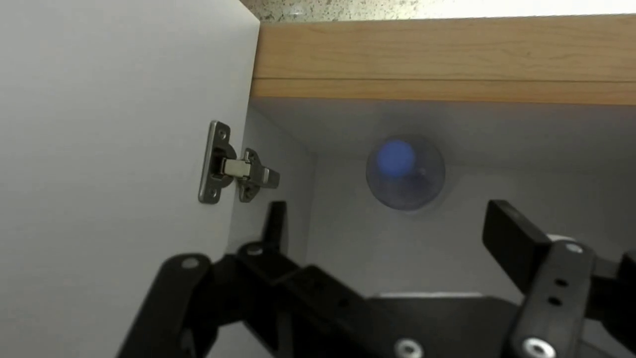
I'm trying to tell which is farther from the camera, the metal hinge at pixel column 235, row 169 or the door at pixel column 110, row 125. The metal hinge.
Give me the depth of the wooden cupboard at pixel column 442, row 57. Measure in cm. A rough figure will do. 28 centimetres.
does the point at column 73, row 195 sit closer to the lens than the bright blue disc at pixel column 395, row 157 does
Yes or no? Yes.
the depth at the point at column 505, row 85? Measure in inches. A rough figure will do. 11 inches.
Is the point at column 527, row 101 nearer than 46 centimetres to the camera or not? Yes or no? Yes.
